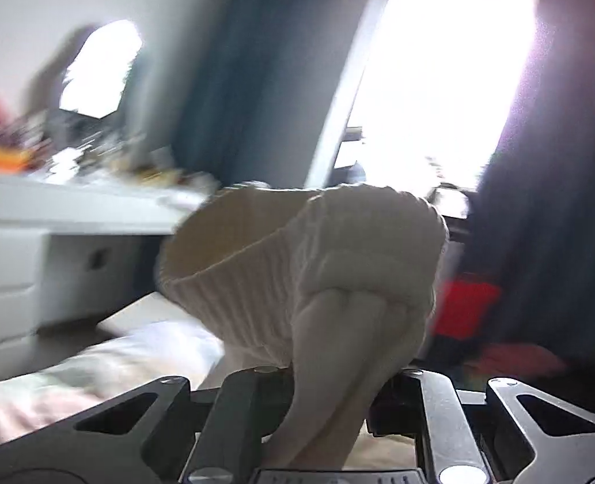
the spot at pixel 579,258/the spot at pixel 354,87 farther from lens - the spot at pixel 354,87
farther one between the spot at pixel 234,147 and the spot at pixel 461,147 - the spot at pixel 234,147
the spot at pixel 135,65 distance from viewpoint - 1.79 meters
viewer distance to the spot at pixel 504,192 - 1.52 meters
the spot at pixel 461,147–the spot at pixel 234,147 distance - 1.06 meters
